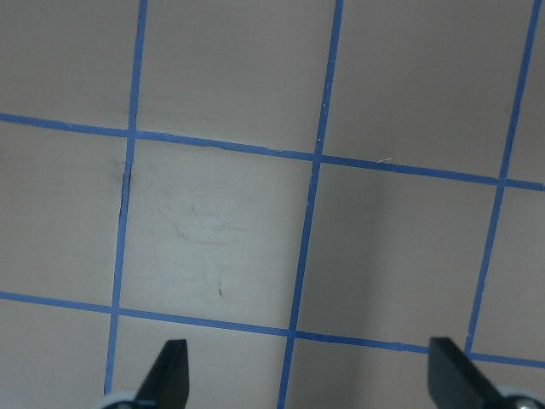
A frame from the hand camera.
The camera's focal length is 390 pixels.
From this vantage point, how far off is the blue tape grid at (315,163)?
Depth: 0.510 m.
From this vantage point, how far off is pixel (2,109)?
Depth: 0.504 m.
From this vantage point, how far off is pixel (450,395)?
Depth: 0.127 m.
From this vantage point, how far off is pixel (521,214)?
Depth: 0.516 m.
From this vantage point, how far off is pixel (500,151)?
Depth: 0.507 m.
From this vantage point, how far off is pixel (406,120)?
Depth: 0.503 m.
